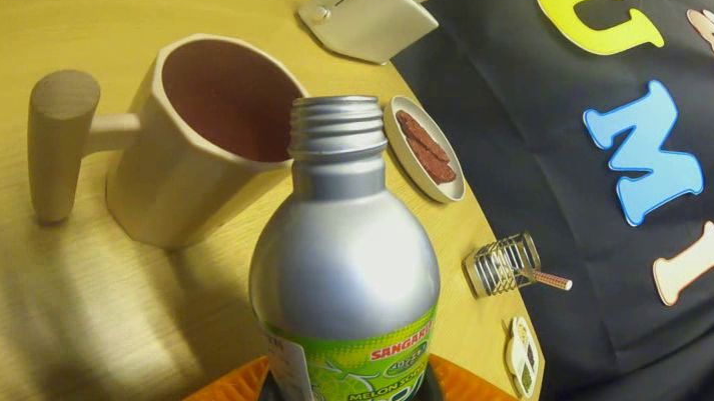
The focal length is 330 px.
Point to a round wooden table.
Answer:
(8,278)

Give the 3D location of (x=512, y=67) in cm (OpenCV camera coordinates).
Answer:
(36.2, -37.0, 65.6)

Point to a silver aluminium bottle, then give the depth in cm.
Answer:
(343, 256), 8.3 cm

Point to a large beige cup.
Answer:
[199, 142]

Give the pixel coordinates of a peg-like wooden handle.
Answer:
(60, 142)

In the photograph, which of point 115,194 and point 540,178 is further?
point 540,178

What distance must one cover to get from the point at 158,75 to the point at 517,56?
0.777m

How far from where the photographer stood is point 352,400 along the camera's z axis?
0.091m

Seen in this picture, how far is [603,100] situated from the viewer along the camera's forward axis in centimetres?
56.5

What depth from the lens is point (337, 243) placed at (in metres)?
0.084

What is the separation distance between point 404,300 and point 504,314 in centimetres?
50.2

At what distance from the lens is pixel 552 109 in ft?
2.085

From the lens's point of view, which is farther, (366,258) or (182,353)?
(182,353)

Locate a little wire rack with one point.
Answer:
(505, 264)

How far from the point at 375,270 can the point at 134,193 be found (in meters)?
0.139

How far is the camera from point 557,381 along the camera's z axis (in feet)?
2.226

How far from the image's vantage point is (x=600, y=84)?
55.9 cm

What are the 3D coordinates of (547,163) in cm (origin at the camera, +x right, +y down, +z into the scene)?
(43.9, -10.9, 66.9)

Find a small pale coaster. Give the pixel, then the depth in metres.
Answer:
(524, 354), 0.457 metres

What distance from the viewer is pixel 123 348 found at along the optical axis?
133 millimetres

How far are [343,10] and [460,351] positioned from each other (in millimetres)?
569

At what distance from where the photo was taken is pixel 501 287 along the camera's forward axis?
0.419 m
